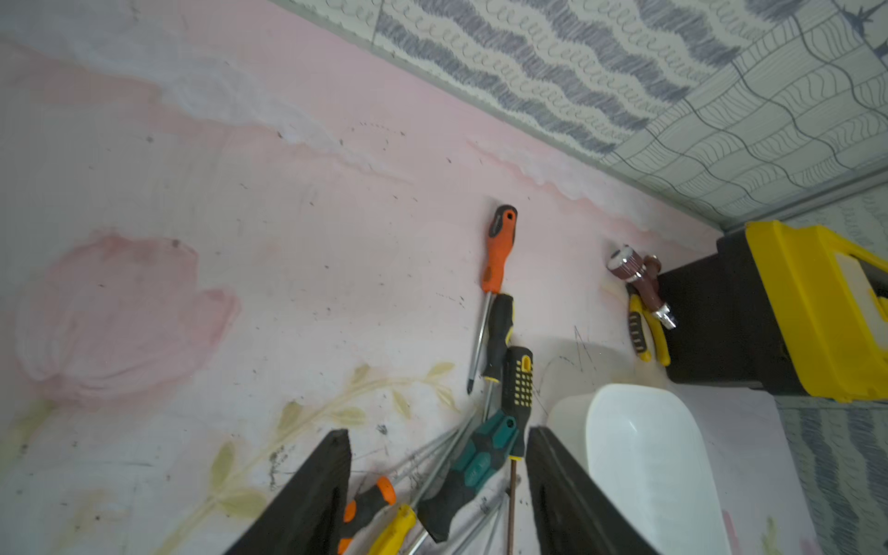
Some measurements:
Prompt: If the gripper closed right now aiming at the black-and-yellow screwdriver at pixel (516, 380), on which side of the black-and-yellow screwdriver at pixel (516, 380), from the camera's view, would the gripper close, right or left?
Response: left

Prompt: Which way, right or left, should a helper shove the black-and-yellow screwdriver at pixel (516, 380), as seen by the camera, so the gap between it and the gripper shrinks?
Response: left

